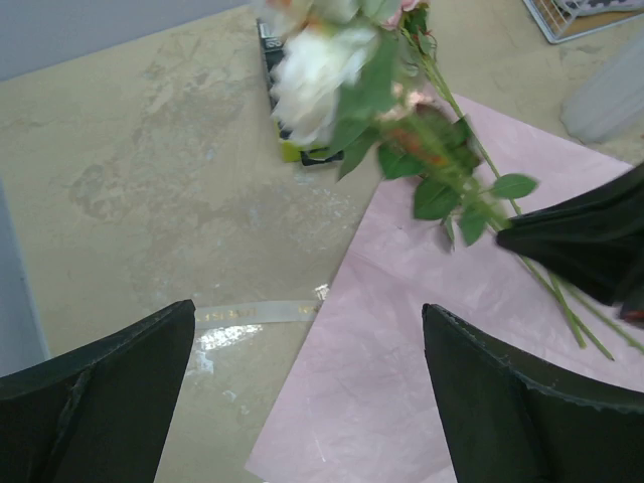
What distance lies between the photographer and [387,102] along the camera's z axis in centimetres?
20.3

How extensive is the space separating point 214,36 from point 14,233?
362mm

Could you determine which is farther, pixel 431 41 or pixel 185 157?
pixel 431 41

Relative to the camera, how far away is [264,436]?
1.389ft

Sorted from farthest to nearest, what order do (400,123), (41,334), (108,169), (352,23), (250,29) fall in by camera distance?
(250,29)
(108,169)
(41,334)
(400,123)
(352,23)

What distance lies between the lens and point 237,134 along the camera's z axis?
0.510m

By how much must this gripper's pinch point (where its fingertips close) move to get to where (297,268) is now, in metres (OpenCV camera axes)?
(-0.029, 0.004, 0.323)

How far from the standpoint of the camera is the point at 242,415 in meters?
0.428

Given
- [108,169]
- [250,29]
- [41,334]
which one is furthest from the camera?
[250,29]

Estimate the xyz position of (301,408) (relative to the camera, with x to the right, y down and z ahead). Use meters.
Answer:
(-0.030, 0.181, 0.432)

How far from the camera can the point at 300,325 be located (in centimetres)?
45.4

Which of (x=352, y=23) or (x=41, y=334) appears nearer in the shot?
(x=352, y=23)

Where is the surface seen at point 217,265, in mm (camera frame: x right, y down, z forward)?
(-132, 24, 467)

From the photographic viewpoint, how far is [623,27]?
0.585m

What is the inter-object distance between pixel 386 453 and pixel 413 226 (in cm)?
26.1

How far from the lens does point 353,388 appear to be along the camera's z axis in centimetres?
43.9

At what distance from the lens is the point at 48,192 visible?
478mm

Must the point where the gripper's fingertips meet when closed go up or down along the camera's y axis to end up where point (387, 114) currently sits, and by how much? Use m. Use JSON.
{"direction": "up", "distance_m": 0.094}

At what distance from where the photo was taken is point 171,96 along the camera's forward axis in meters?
0.519

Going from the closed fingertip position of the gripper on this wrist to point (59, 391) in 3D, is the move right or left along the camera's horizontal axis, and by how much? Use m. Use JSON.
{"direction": "left", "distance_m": 0.042}

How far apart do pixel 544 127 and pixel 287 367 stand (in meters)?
0.467

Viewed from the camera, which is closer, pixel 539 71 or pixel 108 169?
pixel 108 169

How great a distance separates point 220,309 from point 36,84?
15.46 inches

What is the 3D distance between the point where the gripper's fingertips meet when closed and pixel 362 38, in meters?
0.144

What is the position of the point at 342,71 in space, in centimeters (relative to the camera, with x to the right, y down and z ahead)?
(0.7, -8.8, 19.8)

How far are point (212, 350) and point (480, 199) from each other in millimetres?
331

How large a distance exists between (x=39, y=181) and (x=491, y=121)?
590 millimetres
